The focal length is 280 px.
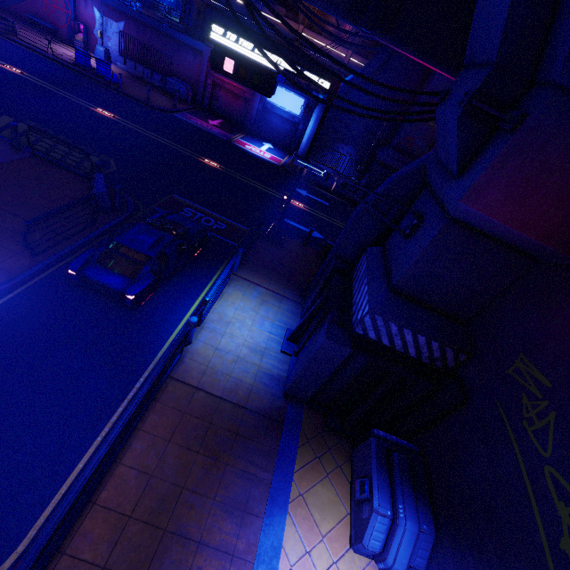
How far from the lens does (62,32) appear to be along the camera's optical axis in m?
26.3

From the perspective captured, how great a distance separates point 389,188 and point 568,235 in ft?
14.6

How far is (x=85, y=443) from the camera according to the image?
19.8 feet

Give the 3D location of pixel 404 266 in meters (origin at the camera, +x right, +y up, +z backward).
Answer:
(2.68, 0.41, -6.38)

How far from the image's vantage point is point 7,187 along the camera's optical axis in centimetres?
1030

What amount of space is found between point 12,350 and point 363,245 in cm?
981

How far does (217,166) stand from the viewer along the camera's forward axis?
19094mm

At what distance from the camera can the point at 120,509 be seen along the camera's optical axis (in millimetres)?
5363

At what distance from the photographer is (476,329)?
7.68 m

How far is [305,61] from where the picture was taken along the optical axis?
1020 cm

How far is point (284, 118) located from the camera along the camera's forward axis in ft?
90.0

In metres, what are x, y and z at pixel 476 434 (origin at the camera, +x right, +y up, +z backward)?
(4.27, -3.34, -6.38)

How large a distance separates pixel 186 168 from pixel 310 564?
1818 centimetres

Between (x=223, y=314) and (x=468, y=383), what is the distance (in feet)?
24.1

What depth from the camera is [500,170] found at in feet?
14.8

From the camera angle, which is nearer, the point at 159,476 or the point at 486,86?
the point at 486,86

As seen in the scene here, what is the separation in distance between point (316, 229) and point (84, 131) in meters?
14.2

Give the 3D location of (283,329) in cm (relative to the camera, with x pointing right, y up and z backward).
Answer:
(-5, -159, -1029)

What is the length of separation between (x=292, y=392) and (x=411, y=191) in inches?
260

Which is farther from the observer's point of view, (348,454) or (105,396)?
(348,454)

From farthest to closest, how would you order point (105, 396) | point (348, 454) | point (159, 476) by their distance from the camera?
1. point (348, 454)
2. point (105, 396)
3. point (159, 476)

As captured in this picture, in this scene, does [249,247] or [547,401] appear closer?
[547,401]

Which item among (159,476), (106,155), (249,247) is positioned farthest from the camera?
(106,155)
